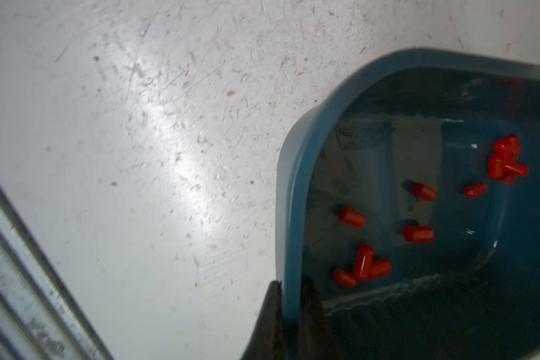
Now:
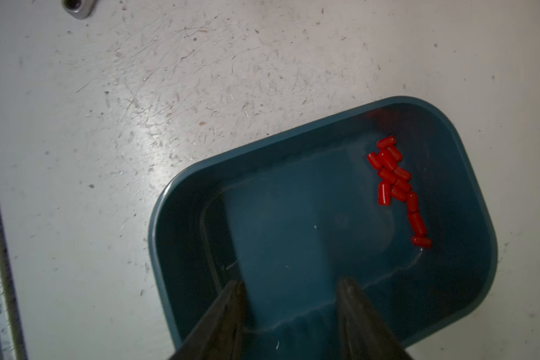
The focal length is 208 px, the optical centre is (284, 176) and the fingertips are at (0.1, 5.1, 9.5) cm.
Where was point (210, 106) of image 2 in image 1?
[237, 67]
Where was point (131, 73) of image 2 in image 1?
[121, 25]
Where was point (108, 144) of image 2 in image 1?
[119, 131]
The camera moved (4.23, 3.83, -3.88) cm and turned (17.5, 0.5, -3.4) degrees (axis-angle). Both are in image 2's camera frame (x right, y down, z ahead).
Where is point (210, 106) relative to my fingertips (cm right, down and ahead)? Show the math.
In image 1: (237, 67)
Lens distortion: small
Without the rotation = (237, 67) rotated by (-17.5, -0.5, 3.4) degrees = (244, 136)
Disparity in x = 244 − 210 = 34 px
Pixels from centre = 244 − 284 = -40 px
Depth = (focal length × move right − pixels from centre × move ahead) / disparity = (208 × 4.23 − (-40) × (-3.88)) / 34 = (879.84 − 155.2) / 34 = 724.64 / 34 = 21.3 cm
Right of the camera ≈ -7.6 cm
Down from the camera ≈ -6.7 cm
From the fingertips = (right, down, depth) − fingertips = (-7.6, -6.7, 21.3) − (0.1, 5.1, 9.5) = (-7.7, -11.8, 11.8) cm
Between the fingers? no
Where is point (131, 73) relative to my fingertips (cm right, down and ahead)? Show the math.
In image 1: (121, 25)
Lens distortion: small
Without the rotation = (121, 25) rotated by (-17.5, -0.5, 3.4) degrees = (149, 98)
Disparity in y = 98 − 73 = 25 px
Pixels from centre = 98 − 176 = -78 px
Depth = (focal length × move down − pixels from centre × move ahead) / disparity = (208 × 3.83 − (-78) × (-3.88)) / 25 = (796.64 − 302.64) / 25 = 494 / 25 = 19.8 cm
Right of the camera ≈ -14.7 cm
Down from the camera ≈ -9.2 cm
From the fingertips = (right, down, depth) − fingertips = (-14.7, -9.2, 19.8) − (0.1, 5.1, 9.5) = (-14.8, -14.3, 10.3) cm
Between the fingers? no
